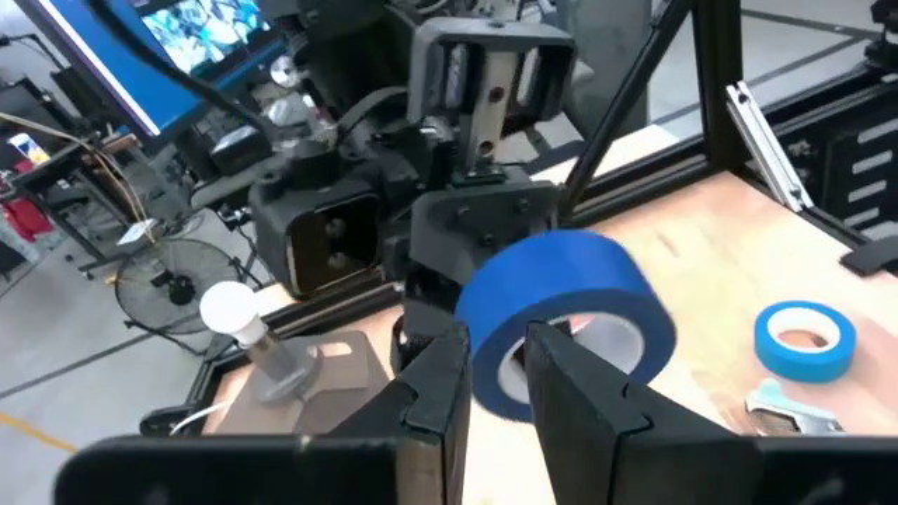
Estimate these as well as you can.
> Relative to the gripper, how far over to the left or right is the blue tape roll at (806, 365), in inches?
Right 9.6 inches.
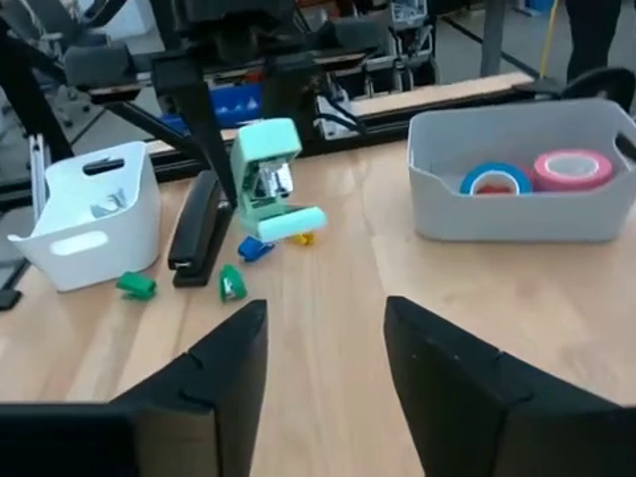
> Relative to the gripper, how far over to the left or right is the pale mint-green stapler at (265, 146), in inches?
Left 0.8 inches.
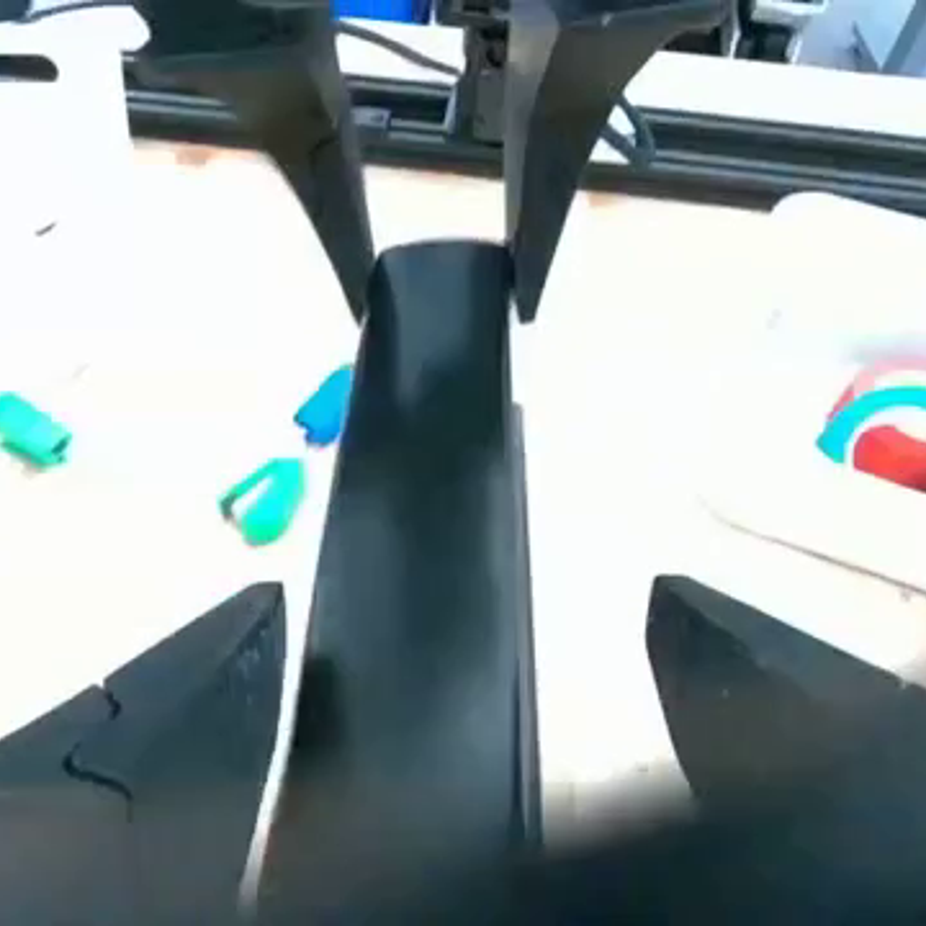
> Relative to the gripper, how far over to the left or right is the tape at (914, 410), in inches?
Right 7.9 inches.
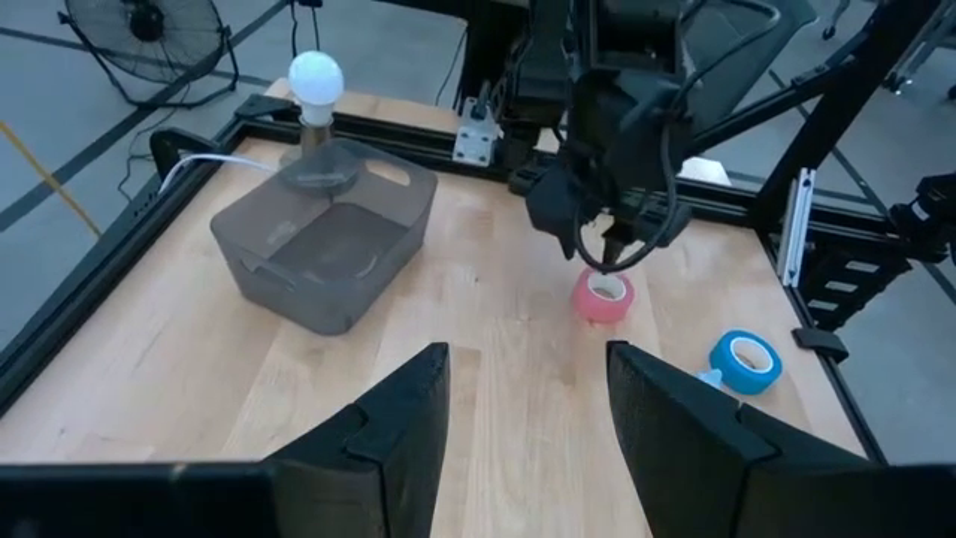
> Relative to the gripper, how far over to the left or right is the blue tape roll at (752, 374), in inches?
Right 9.8 inches.
